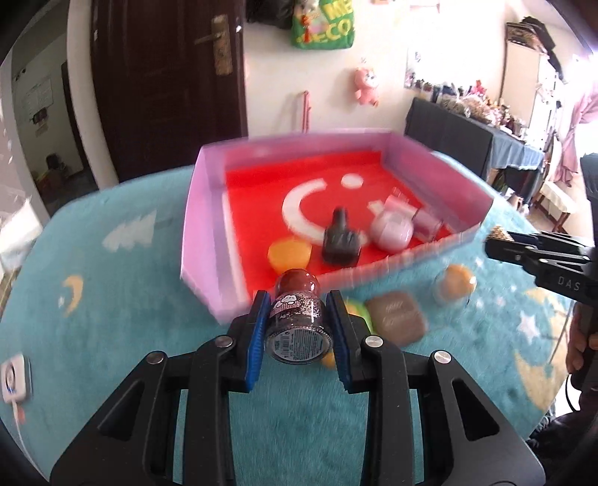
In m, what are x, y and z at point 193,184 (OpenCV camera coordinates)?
(-0.096, -0.050, 0.194)

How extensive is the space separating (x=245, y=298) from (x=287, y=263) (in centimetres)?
4.6

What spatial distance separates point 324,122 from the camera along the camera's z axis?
1203 mm

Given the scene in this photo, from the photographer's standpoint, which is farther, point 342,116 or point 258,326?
point 342,116

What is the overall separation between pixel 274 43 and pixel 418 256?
3.947 feet

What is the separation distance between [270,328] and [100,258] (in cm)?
26.8

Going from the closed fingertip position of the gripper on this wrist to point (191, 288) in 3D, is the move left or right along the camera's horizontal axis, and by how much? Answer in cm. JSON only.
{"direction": "left", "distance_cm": 6.3}

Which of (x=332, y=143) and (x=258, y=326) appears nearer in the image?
(x=258, y=326)

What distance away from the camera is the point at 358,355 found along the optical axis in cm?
7.2

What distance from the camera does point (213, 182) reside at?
30.4 cm

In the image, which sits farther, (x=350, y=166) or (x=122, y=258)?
(x=350, y=166)

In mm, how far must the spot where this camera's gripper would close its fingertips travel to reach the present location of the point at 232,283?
86

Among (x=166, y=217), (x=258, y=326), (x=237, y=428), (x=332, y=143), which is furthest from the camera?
(x=332, y=143)

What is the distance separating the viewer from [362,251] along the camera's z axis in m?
0.223

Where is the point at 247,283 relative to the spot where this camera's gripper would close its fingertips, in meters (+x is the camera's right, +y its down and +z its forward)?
(-0.042, 0.004, 0.063)

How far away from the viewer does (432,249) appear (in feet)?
0.575

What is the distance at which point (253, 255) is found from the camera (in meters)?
0.220

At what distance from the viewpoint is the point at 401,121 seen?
1305 mm

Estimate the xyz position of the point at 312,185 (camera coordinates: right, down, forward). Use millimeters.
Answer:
(22, -74, 315)

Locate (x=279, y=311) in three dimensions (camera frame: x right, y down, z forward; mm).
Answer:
(-8, 32, 99)

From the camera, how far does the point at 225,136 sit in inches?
34.07

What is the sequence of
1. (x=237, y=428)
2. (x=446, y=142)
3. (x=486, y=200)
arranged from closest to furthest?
1. (x=237, y=428)
2. (x=486, y=200)
3. (x=446, y=142)

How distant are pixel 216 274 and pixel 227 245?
0.039 metres

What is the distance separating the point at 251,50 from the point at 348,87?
578 millimetres

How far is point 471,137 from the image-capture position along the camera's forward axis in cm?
86.2

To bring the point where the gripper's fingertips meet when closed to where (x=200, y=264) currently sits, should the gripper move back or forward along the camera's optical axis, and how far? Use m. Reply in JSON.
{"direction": "forward", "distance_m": 0.025}

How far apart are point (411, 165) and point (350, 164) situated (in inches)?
3.93
